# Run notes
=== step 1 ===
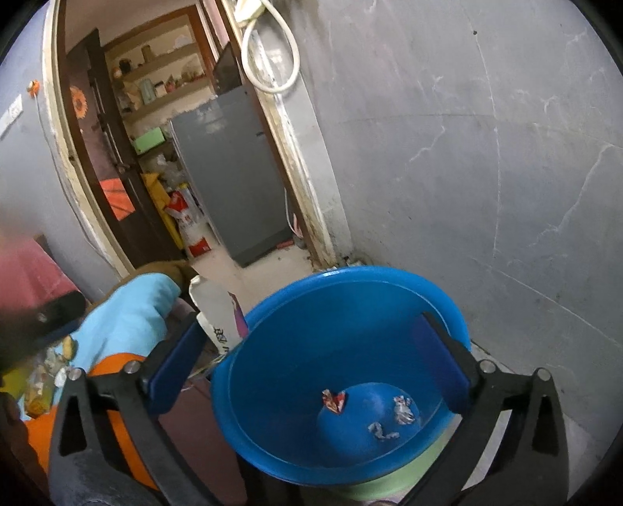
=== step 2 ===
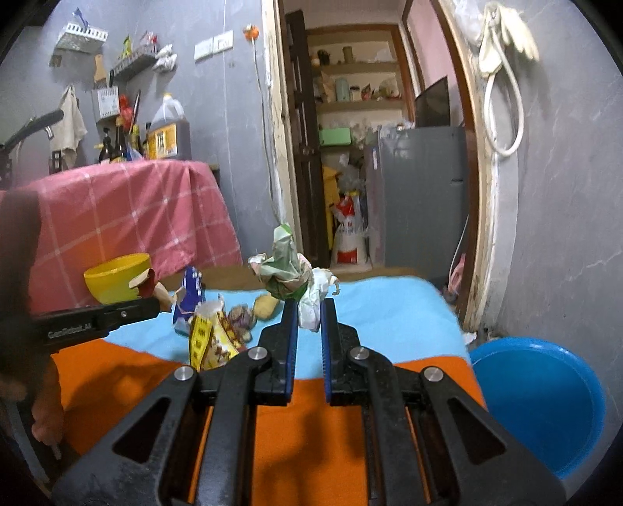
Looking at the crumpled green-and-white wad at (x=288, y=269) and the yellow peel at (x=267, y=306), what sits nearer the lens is the crumpled green-and-white wad.
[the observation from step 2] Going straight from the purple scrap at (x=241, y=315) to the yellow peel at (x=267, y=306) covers 34 mm.
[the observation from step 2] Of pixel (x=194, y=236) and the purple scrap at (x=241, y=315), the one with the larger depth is pixel (x=194, y=236).
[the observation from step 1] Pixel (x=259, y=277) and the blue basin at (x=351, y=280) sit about 896 mm from each other.
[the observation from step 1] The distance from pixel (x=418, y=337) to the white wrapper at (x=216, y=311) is 99 mm.
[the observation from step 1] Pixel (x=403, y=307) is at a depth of 282 mm.
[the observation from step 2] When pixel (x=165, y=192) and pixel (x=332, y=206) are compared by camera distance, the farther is pixel (x=332, y=206).
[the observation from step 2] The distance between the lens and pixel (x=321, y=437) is 111 mm.
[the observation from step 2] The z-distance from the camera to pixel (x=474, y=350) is 264 mm.
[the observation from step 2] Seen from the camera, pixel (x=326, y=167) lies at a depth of 1645 mm.
